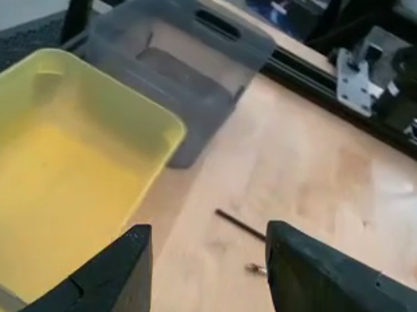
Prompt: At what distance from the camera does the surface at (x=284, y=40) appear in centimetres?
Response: Roughly 69.9 centimeters

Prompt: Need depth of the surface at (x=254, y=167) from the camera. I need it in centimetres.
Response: Roughly 43.2 centimeters

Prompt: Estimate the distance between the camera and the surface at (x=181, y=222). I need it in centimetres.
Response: Roughly 33.9 centimeters

